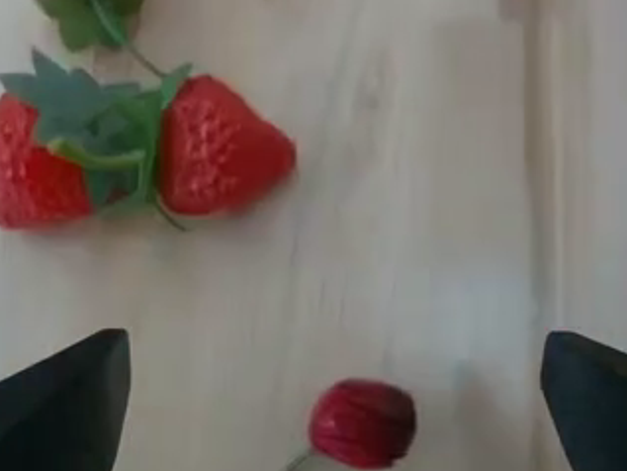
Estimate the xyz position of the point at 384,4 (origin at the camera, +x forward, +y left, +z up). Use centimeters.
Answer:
(17.5, -1.9, 6.2)

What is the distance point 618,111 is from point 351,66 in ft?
0.223

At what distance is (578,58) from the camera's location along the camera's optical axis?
0.168 metres

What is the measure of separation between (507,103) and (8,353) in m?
0.142

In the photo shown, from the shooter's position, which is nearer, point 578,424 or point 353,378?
point 578,424

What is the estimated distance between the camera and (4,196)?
0.145 m

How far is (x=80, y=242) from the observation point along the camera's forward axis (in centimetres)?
16.4

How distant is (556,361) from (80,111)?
115 millimetres

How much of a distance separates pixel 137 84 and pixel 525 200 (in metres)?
0.106

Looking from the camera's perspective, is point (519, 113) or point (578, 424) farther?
point (519, 113)

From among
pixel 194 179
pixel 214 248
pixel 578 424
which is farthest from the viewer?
pixel 214 248

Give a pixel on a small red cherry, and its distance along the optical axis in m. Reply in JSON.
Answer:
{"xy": [362, 422], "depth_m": 0.134}

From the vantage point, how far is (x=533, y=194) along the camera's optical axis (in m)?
0.160

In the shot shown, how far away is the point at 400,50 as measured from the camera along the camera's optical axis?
17.2 cm

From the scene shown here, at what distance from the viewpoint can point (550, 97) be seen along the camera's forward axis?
16.6 centimetres

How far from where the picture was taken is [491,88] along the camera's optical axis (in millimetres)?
168

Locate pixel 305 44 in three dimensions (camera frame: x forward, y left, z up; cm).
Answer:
(17.4, 0.2, 5.1)

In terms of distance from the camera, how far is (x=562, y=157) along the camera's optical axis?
16.2 cm
